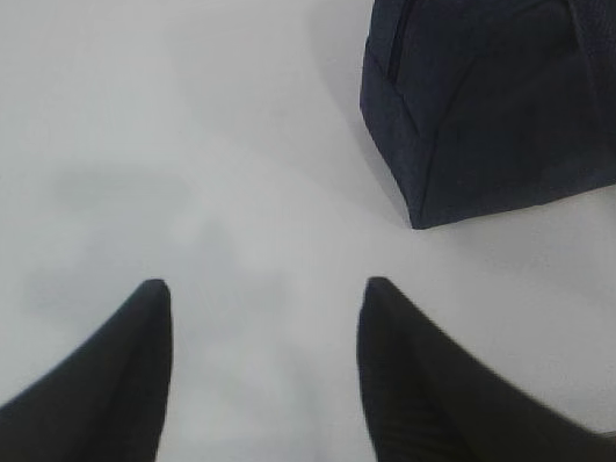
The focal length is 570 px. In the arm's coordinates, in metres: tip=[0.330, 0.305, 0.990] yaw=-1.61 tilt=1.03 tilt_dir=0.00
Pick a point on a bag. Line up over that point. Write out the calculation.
Bag: at (497, 71)
Spot straight below the gripper: below the picture
Gap right in the picture: about 0.091 m
Gap up in the picture: about 0.124 m
Picture right, in the arm's axes = (cos(yaw), sin(yaw)) = (cos(-1.61), sin(-1.61)) = (-0.039, -0.999)
Picture up, in the arm's axes = (-sin(yaw), cos(yaw)) = (0.999, -0.039)
Move = gap right * picture right + gap up * picture up = 0.091 * (-0.039, -0.999) + 0.124 * (0.999, -0.039) = (0.120, -0.096) m
Target = tip + move = (0.330, 0.305) + (0.120, -0.096) = (0.450, 0.209) m
Distance to move = sqrt(0.120^2 + (-0.096)^2) = 0.154 m
Already lined up (within 0.02 m)? 0.154 >= 0.02, so no
